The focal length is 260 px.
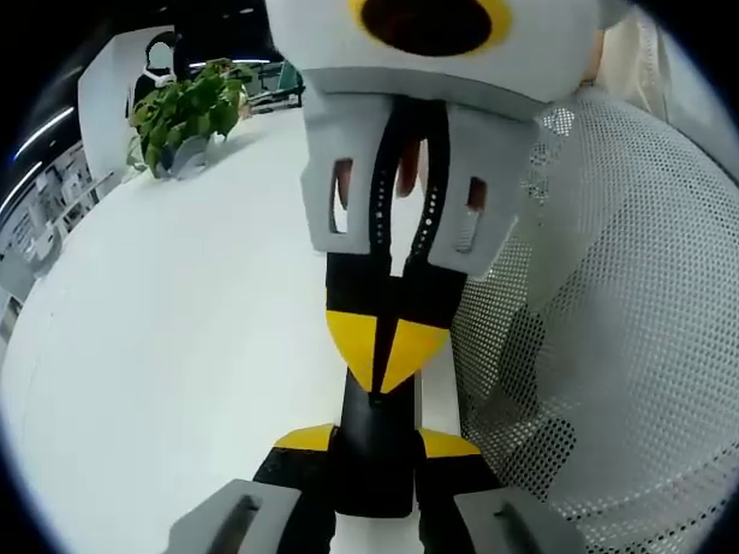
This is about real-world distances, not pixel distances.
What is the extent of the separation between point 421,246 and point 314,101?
0.211 feet

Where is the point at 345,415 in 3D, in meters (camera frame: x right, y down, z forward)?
(-0.013, 0.071, 0.117)

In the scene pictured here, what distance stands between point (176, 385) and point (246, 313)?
0.079m

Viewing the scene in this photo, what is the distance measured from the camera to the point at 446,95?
5.9cm

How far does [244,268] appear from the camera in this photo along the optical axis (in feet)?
0.682

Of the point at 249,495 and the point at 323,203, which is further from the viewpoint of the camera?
the point at 323,203

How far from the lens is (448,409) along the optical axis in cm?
12.6

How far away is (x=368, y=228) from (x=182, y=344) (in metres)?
0.170

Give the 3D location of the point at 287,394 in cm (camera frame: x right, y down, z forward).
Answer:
(-4.9, 6.8, 13.3)

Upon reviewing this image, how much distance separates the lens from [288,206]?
28.3 centimetres

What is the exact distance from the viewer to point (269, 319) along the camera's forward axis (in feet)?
0.560

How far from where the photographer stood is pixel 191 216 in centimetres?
28.1

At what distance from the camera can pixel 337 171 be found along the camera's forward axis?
8.2cm

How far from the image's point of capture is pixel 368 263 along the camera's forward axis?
9.0cm

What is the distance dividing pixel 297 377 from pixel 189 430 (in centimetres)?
8.5

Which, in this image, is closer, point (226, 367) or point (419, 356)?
point (419, 356)
